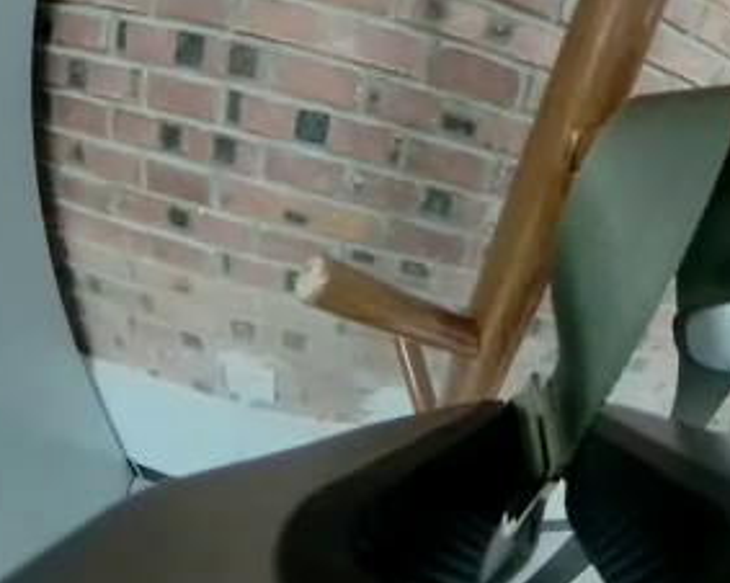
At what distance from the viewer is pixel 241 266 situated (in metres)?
0.632

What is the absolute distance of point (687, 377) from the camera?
11.8 cm

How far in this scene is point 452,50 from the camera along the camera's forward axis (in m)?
0.391

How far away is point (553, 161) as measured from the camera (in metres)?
0.124

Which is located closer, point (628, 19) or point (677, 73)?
point (628, 19)

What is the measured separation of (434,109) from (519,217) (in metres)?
0.353

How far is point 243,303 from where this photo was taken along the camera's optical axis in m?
0.674

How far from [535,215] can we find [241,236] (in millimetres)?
527

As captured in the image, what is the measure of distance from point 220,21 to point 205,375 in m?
0.612

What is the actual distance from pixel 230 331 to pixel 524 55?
2.070 ft

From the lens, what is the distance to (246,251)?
0.613m

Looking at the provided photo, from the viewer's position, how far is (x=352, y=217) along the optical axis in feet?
1.792

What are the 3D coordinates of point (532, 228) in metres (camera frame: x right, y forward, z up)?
(0.062, 0.137, 0.023)

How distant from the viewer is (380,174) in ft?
1.642

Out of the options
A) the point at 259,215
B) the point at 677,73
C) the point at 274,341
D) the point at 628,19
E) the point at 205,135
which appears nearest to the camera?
the point at 628,19

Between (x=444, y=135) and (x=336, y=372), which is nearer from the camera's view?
(x=444, y=135)

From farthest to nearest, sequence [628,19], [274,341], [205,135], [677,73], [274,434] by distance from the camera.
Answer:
1. [274,434]
2. [274,341]
3. [205,135]
4. [677,73]
5. [628,19]

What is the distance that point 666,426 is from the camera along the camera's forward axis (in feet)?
0.226

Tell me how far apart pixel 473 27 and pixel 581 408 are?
17.27 inches

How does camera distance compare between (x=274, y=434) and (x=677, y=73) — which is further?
(x=274, y=434)

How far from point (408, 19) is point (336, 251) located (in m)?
0.326

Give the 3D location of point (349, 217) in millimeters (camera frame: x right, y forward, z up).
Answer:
(-23, 547, 99)

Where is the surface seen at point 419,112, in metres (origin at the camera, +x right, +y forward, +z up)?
(0.054, 0.443, 0.215)
